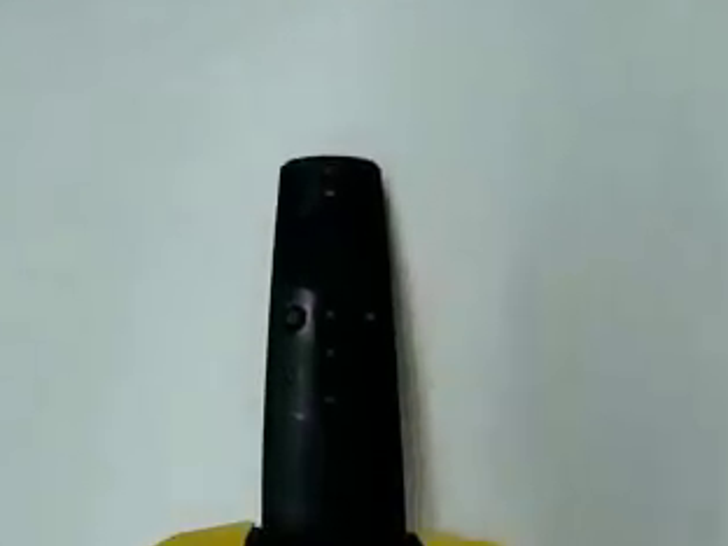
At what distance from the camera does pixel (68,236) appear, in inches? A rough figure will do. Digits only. 8
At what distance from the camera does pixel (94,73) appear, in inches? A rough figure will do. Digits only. 9
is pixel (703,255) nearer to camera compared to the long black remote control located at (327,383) Nope
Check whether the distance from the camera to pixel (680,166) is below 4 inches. Nope
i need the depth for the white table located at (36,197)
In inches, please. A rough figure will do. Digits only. 8
